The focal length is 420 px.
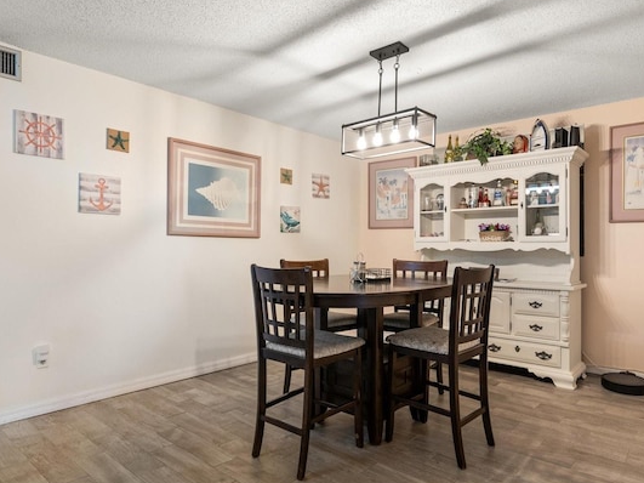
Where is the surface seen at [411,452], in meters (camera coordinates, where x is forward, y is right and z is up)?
(2.16, 0.47, -1.10)

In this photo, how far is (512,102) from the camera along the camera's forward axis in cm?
344

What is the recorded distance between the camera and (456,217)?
405 cm

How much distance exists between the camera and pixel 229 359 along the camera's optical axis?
3761 millimetres

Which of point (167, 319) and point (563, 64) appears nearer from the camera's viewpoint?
point (563, 64)

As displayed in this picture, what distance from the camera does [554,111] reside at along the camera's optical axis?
12.0 ft

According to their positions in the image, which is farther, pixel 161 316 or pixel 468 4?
pixel 161 316

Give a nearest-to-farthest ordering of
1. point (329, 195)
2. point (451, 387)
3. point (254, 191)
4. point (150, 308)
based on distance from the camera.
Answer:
1. point (451, 387)
2. point (150, 308)
3. point (254, 191)
4. point (329, 195)

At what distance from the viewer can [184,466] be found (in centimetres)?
206

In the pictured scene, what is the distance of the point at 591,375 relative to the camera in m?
3.44

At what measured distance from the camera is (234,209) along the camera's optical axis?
150 inches

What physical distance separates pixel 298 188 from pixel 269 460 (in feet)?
9.26

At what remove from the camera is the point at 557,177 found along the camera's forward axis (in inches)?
132

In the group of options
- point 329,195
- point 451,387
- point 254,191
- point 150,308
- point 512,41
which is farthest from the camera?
point 329,195

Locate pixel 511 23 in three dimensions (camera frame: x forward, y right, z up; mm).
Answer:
(2252, 1028, 1180)

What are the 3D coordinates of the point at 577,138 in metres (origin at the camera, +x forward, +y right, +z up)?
(3.36, 2.09, 0.84)

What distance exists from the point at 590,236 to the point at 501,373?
1.41 m

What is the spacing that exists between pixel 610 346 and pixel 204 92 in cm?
394

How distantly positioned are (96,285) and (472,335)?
250 centimetres

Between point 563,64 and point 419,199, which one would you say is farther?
point 419,199

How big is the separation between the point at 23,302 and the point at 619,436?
364 centimetres

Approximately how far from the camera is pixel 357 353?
2186 mm

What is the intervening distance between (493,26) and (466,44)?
0.73ft
